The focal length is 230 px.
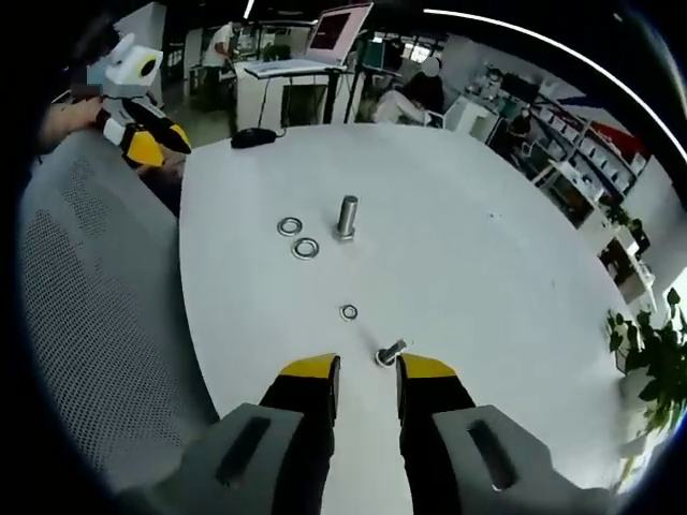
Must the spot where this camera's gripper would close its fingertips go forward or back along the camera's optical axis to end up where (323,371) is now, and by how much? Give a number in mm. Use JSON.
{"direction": "back", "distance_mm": 40}

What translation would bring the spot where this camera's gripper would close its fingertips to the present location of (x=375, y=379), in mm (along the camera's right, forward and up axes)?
(5, 84, -74)

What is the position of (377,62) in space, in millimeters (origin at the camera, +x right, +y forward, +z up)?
(152, 1400, 1631)

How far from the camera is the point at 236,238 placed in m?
0.287

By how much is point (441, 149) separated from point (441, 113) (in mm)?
1917

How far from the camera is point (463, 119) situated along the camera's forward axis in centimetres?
284.5

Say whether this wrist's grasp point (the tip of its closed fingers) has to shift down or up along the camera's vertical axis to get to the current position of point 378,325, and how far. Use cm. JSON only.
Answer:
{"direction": "down", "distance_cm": 2.5}

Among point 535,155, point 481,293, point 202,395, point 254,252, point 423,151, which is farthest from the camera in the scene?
point 535,155

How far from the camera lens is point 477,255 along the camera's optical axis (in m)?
0.363

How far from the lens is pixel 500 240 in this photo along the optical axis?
411 mm

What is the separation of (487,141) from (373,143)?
4.133m

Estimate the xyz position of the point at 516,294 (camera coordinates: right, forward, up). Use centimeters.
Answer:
(27.7, 32.7, -6.9)

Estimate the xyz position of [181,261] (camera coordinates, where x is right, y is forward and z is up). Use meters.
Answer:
(-0.246, 0.244, -0.008)

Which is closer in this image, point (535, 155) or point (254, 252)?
point (254, 252)

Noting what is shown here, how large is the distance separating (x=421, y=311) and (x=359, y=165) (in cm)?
33.9

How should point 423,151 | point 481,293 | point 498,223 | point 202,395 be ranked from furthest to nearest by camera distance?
point 423,151
point 498,223
point 481,293
point 202,395

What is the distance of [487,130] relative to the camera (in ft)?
10.429

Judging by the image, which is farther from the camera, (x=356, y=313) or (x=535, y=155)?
(x=535, y=155)

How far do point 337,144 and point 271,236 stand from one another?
343 millimetres

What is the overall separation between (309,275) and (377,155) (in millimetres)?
380

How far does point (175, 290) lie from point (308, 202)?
0.250 metres

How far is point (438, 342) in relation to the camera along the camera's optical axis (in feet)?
0.820

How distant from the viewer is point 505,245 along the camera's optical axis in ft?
1.333

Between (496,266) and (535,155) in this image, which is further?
(535,155)

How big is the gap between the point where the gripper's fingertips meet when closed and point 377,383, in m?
0.113

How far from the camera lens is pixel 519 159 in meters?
3.570

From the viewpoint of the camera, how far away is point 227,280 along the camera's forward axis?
0.246m
